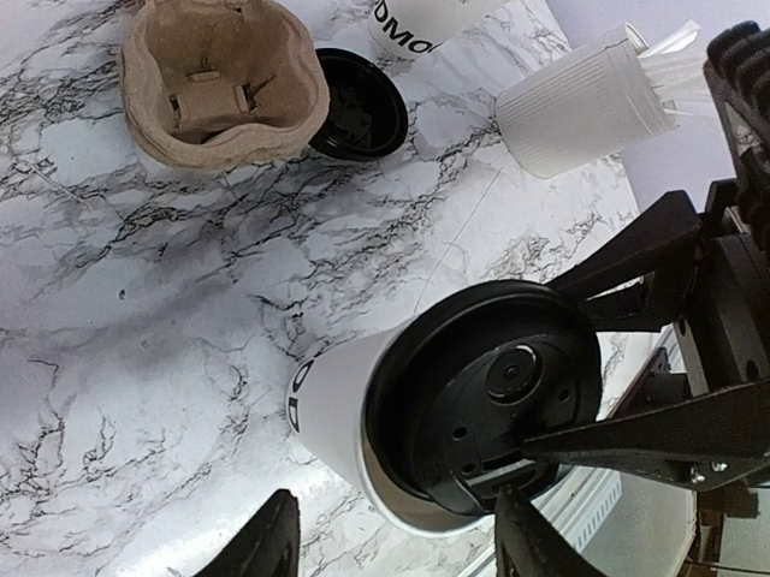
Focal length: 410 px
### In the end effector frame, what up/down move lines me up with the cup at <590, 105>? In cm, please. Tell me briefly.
Offset is 11cm up.

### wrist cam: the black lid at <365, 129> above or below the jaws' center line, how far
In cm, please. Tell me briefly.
Just 8cm up.

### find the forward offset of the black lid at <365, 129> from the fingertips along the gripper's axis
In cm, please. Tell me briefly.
The black lid at <365, 129> is 23cm ahead.

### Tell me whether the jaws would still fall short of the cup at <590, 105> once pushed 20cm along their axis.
yes

